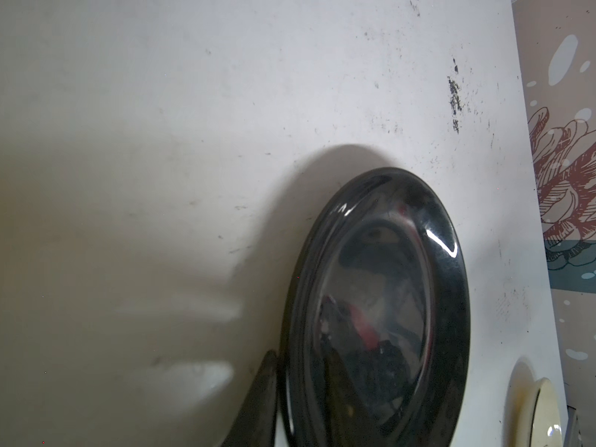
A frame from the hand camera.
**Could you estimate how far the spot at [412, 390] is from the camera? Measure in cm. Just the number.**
14.4

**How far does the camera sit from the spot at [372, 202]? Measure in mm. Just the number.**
120

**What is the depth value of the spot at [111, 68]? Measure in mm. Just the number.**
72

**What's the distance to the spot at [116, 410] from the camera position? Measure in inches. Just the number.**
2.8

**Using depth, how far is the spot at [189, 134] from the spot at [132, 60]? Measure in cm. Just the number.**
2.4

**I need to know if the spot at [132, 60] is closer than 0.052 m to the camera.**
No

